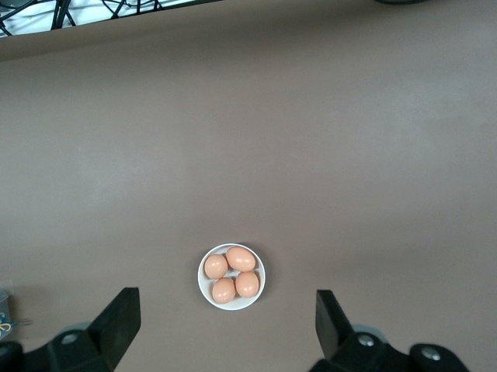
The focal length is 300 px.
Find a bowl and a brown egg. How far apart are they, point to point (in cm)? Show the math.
Bowl: at (241, 302), depth ~ 53.5 cm
Brown egg: at (247, 282), depth ~ 53.0 cm
Gap across the image ~ 4.0 cm
Depth gap = 53.5 - 53.0 = 0.5 cm
Distance = sqrt(gap across the image**2 + depth gap**2) = sqrt(4.0**2 + 0.5**2) = 4.0 cm
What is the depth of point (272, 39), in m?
0.571
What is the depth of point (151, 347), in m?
0.582
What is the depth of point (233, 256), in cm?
54.0
